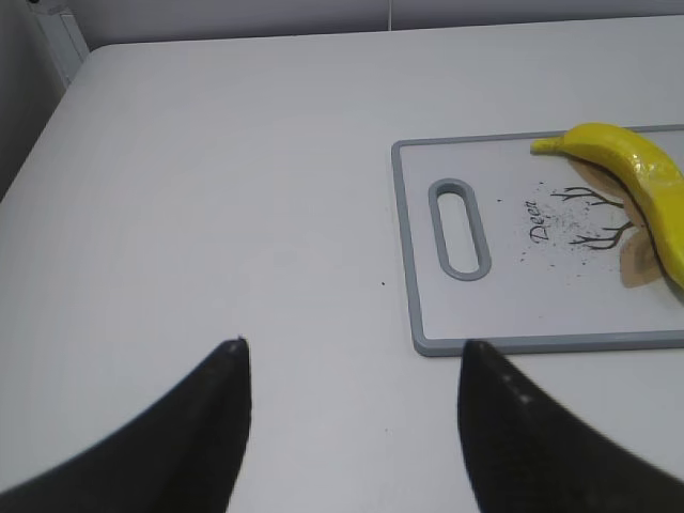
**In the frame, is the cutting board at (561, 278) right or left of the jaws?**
right

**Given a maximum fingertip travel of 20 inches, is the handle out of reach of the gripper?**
nope

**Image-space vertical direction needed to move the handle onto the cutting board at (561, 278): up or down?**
down

